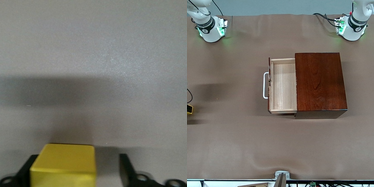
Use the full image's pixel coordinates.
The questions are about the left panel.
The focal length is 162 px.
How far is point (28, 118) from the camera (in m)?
0.152
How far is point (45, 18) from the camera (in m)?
0.140
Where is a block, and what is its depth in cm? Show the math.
Pixel: (65, 166)
Edge pixels: (30, 171), (96, 171)
Size in the image = 96 - 30 = 66 px
Actual size ~ 4.7 cm
Depth = focal length * actual size / size in the image = 162 * 4.7 / 66 = 11.5 cm
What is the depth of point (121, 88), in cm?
14.9
